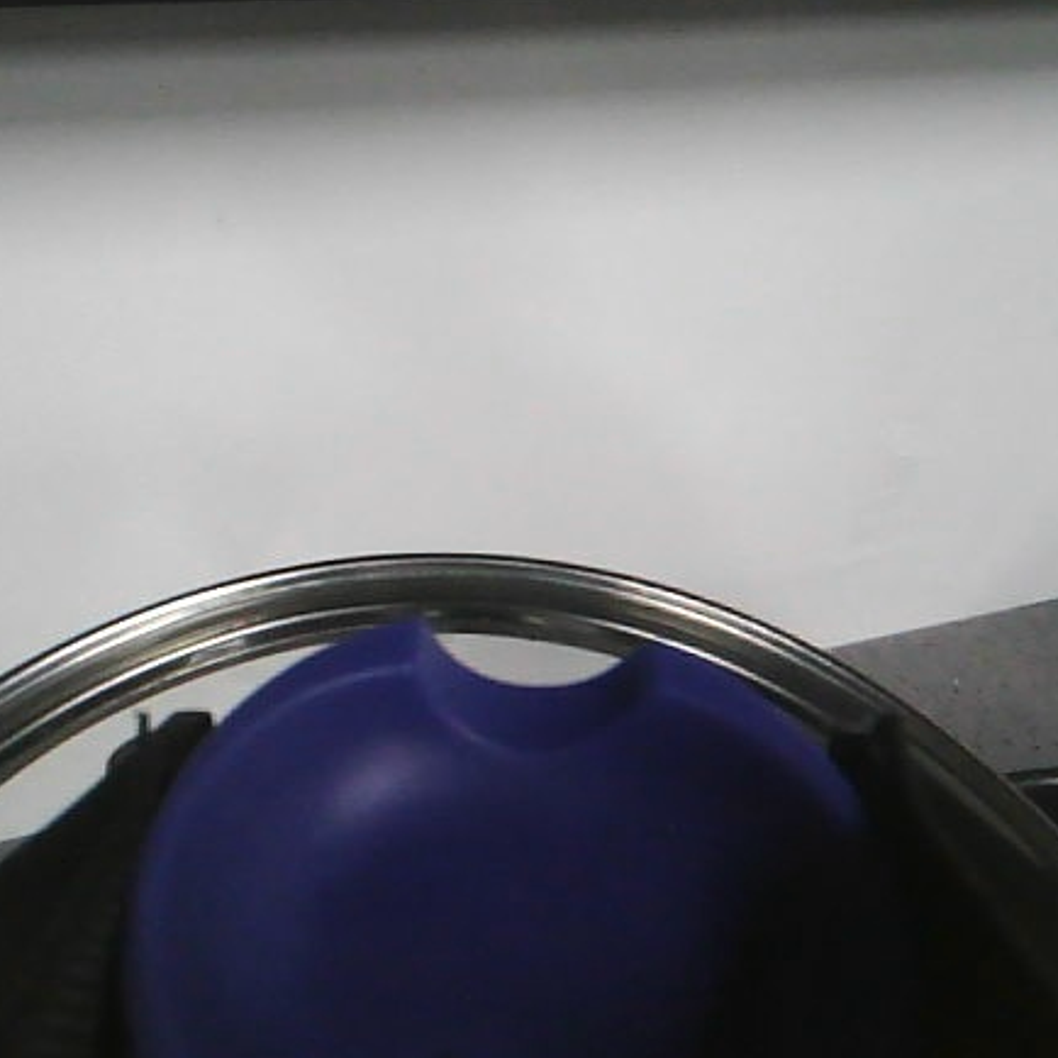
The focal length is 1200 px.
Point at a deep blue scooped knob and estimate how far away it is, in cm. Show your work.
Pixel: (427, 878)
Opposite edges: (145, 859), (881, 859)
Size in the image = 881 - 145 = 736 px
Physical size ≈ 5.6 cm
Depth = focal length * physical size / size in the image = 1200 * 5.6 / 736 = 9.1 cm
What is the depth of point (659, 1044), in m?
0.09
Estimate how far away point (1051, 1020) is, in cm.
6.9
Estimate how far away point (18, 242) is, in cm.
32.9
